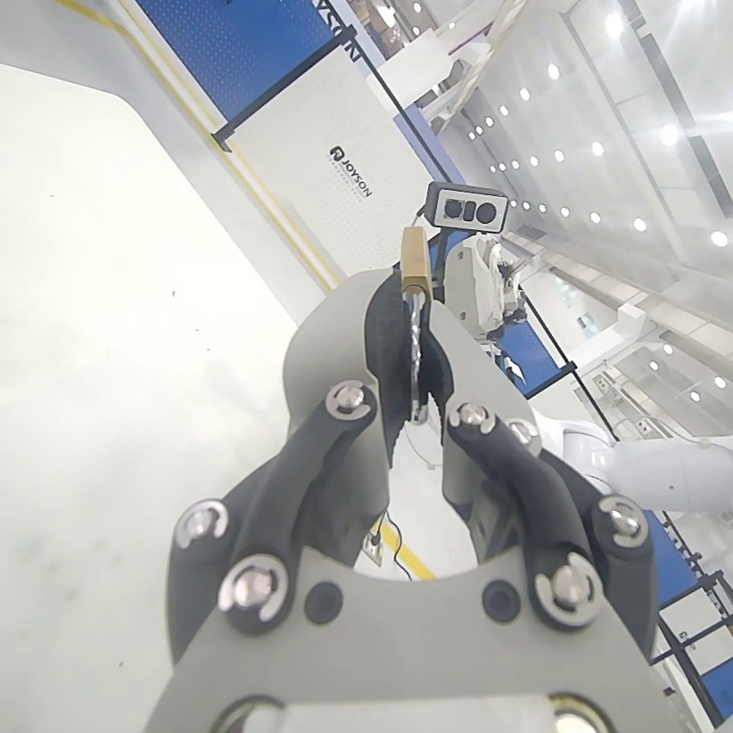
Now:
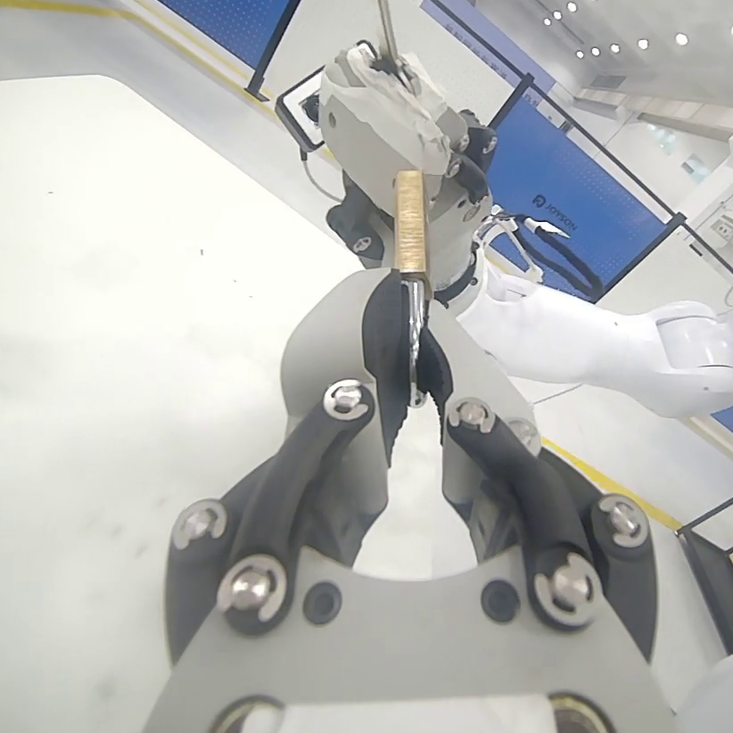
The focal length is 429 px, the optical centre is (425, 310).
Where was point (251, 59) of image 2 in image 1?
[227, 111]
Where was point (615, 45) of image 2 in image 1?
[543, 205]
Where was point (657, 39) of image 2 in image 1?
[576, 212]
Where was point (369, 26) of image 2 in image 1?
[343, 120]
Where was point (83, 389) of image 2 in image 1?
[44, 406]
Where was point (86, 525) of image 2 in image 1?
[23, 554]
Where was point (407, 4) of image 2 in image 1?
[382, 113]
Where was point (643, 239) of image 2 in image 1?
[539, 376]
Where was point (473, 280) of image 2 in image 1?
hidden
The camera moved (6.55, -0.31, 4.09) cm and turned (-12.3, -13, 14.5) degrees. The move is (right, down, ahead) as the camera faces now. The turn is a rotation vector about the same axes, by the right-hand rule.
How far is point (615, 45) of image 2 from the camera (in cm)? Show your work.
In image 1: (543, 205)
Lens distortion: too large to triangulate
Depth ≈ 598.2 cm
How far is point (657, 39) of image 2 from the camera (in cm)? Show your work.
In image 1: (576, 212)
Lens distortion: too large to triangulate
Depth ≈ 560.8 cm
